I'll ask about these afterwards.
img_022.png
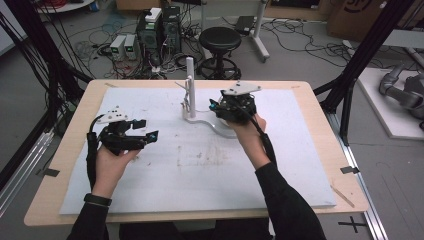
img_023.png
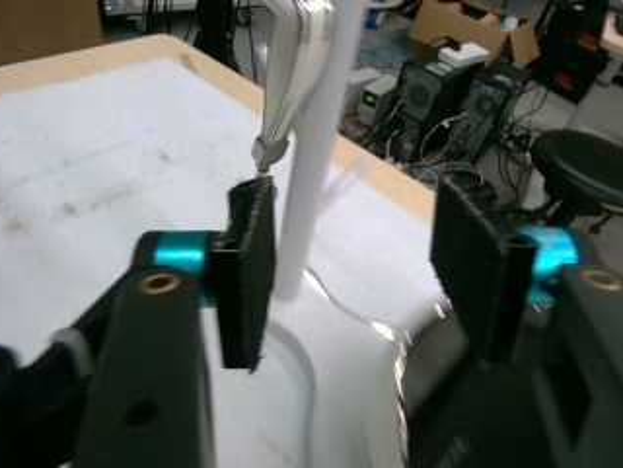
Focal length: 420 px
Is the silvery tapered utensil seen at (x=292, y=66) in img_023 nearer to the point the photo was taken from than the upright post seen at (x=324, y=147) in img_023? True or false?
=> true
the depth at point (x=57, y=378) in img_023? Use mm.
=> about 64 mm
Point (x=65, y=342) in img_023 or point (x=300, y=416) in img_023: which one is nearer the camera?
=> point (x=65, y=342) in img_023
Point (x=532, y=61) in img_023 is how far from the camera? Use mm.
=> about 2206 mm
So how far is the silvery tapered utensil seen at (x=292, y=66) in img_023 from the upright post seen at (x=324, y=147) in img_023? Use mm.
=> about 55 mm
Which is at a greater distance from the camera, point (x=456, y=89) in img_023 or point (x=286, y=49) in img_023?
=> point (x=456, y=89) in img_023
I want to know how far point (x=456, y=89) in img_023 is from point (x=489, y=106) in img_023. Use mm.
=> about 142 mm
